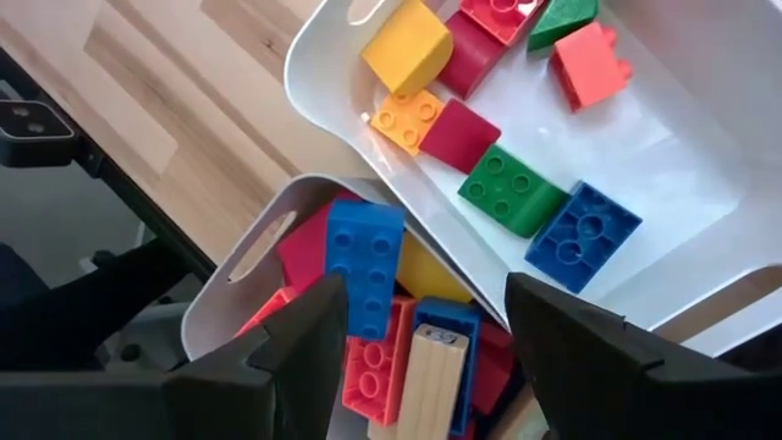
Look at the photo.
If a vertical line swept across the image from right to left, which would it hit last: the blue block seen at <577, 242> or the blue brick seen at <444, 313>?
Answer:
the blue brick
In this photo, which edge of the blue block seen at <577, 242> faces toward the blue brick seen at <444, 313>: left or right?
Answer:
left
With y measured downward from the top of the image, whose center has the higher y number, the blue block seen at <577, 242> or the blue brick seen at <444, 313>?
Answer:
the blue brick
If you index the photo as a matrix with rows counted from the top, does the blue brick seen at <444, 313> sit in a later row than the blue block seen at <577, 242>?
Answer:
yes
